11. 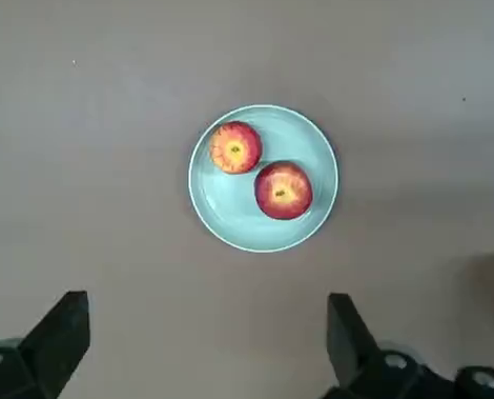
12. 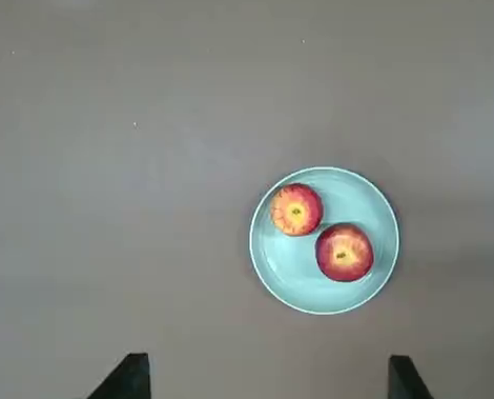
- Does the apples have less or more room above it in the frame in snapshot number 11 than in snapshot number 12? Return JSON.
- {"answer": "less"}
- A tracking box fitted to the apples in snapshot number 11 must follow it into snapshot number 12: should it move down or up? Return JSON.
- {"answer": "down"}
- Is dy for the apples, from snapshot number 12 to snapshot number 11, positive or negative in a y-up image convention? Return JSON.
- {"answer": "positive"}
